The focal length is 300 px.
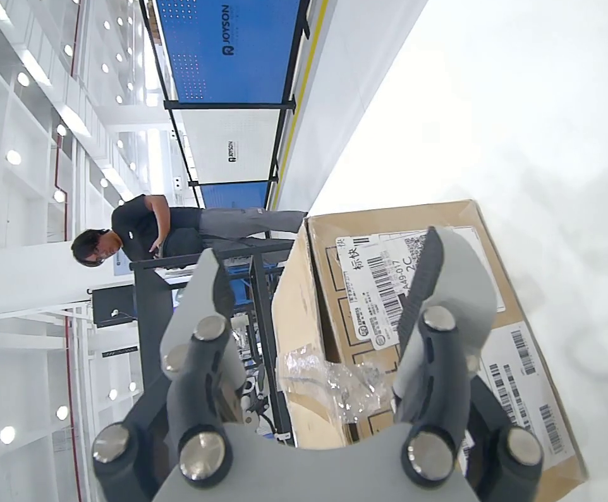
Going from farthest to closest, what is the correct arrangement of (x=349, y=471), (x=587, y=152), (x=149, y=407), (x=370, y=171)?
(x=370, y=171), (x=587, y=152), (x=149, y=407), (x=349, y=471)

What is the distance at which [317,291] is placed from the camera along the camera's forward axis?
23.2 centimetres

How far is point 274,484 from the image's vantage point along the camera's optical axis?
0.055 metres

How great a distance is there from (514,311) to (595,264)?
0.078m

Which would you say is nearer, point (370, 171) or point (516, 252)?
point (516, 252)

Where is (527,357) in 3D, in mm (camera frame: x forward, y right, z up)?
(229, 177, -87)

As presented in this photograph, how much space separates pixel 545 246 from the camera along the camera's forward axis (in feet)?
0.683

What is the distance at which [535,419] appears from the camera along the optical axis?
0.708ft

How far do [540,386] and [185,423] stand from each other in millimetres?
271

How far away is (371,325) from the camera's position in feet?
0.716

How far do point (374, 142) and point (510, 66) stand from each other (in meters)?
0.236

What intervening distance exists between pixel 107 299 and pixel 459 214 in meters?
3.720

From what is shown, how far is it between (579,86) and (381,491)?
0.240 m

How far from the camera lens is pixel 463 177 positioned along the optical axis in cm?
27.6

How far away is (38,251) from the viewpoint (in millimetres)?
3274

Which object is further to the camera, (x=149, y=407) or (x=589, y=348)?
(x=589, y=348)

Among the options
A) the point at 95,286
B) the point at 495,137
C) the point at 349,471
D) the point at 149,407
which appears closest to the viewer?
the point at 349,471

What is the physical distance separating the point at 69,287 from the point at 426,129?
388.3 centimetres

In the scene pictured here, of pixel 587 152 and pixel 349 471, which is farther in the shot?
pixel 587 152

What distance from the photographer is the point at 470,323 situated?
0.081 metres

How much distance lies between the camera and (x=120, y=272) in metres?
3.327

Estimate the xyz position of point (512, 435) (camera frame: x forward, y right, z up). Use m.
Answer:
(0.067, 0.048, -0.043)

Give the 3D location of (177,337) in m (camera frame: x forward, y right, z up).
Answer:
(0.094, -0.037, -0.025)
